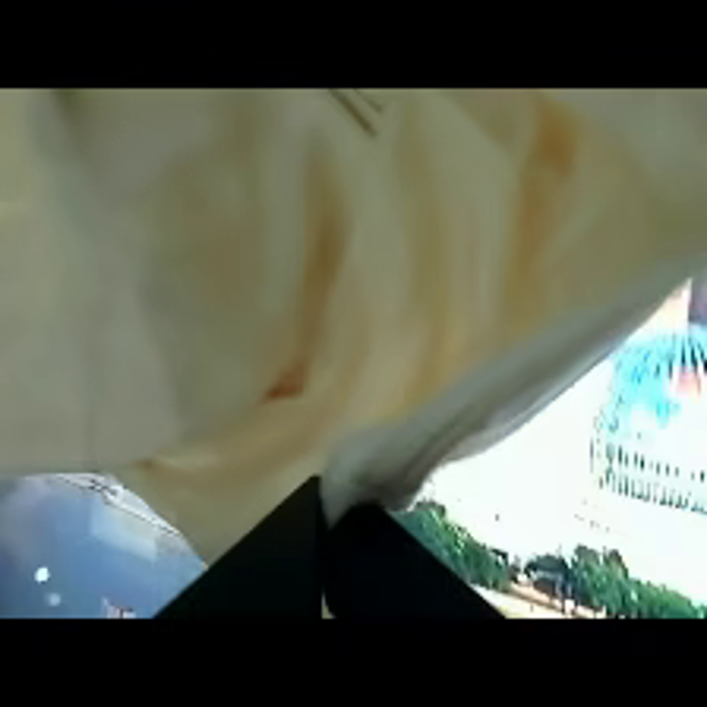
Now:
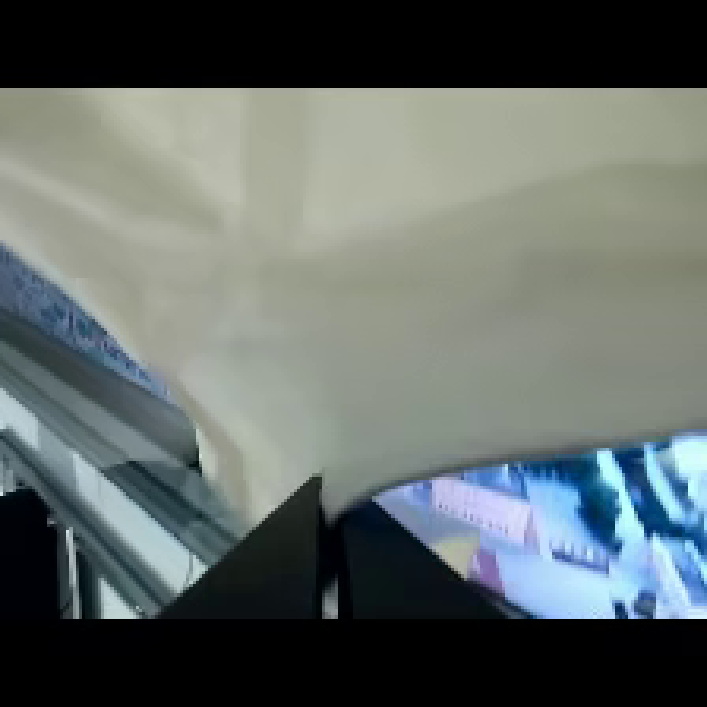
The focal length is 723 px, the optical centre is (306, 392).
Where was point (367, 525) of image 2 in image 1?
on the gripper
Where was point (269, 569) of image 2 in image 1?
on the gripper
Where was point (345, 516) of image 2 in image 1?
on the gripper
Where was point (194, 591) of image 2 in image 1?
on the gripper
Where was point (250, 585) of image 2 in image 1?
on the gripper
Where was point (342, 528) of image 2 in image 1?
on the gripper
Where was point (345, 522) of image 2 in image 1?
on the gripper
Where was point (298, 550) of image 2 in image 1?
on the gripper
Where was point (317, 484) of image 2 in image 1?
on the gripper
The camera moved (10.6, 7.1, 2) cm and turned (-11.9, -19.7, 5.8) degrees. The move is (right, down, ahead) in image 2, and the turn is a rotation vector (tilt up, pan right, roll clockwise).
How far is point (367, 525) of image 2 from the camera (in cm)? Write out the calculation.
In image 1: it moves with the camera, so can't triangulate
Depth by eye ≈ 13.6 cm
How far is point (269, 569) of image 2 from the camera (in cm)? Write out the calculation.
In image 1: it moves with the camera, so can't triangulate
Depth by eye ≈ 11.5 cm
